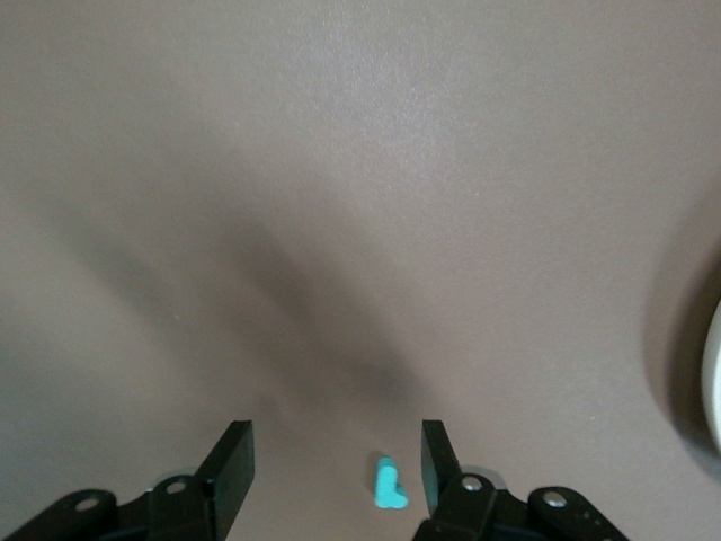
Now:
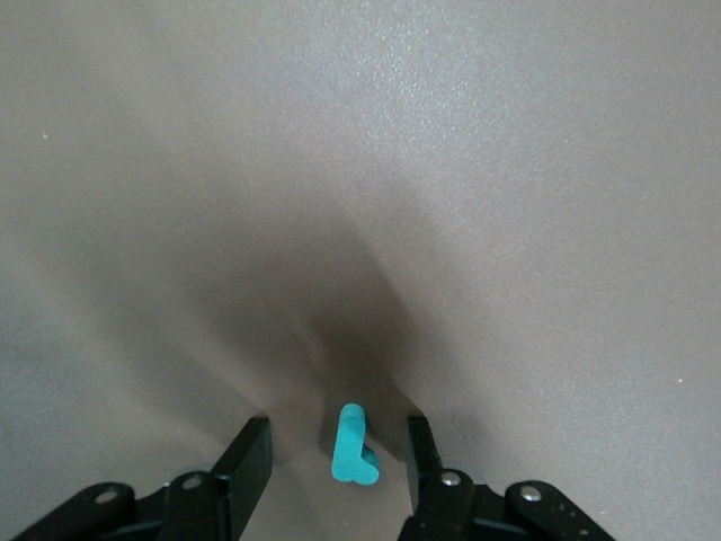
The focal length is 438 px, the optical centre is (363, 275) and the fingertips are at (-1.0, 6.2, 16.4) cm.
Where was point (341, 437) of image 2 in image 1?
[380, 479]
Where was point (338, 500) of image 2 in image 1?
[380, 520]
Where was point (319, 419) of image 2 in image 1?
[362, 469]
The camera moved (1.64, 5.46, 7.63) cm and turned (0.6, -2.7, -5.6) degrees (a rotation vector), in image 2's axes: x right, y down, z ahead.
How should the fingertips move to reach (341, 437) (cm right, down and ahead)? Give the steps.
In image 1: (380, 479)
Lens distortion: small
With the camera's turn undone = (380, 479) rotated by (-0.6, 2.7, 5.6) degrees = (380, 487)
Disparity in y = 487 - 437 = 50 px
Pixels from centre = 487 - 275 = 212 px
Depth = (focal length * move down - pixels from centre * move ahead) / disparity = (438 * 5.46 - 212 * 7.63) / 50 = (2391.48 - 1617.56) / 50 = 773.92 / 50 = 15.5 cm
Right of the camera = (x - centre x) * depth / focal length = (341 - 363) * 15.5 / 438 = -0.8 cm
Down from the camera = (y - centre y) * depth / focal length = (437 - 275) * 15.5 / 438 = 5.7 cm
From the fingertips = (right, down, depth) - fingertips = (-0.8, 5.7, 15.5) - (-1.0, 6.2, 16.4) = (0.2, -0.5, -0.9) cm
If I closed now, would that point be between the fingertips? yes
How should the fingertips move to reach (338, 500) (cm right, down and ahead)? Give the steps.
In image 1: (380, 520)
Lens distortion: small
With the camera's turn undone = (380, 520) rotated by (-0.6, 2.7, 5.6) degrees = (376, 528)
Disparity in x = 376 - 338 = 38 px
Pixels from centre = 376 - 363 = 13 px
Depth = (focal length * move right - pixels from centre * move ahead) / disparity = (438 * 1.64 - 13 * 7.63) / 38 = (718.32 - 99.19) / 38 = 619.13 / 38 = 16.3 cm
Right of the camera = (x - centre x) * depth / focal length = (338 - 363) * 16.3 / 438 = -0.9 cm
Down from the camera = (y - centre y) * depth / focal length = (500 - 275) * 16.3 / 438 = 8.4 cm
From the fingertips = (right, down, depth) - fingertips = (-0.9, 8.4, 16.3) - (-1.0, 6.2, 16.4) = (0.1, 2.2, -0.1) cm
If I closed now, would that point be between the fingertips? no
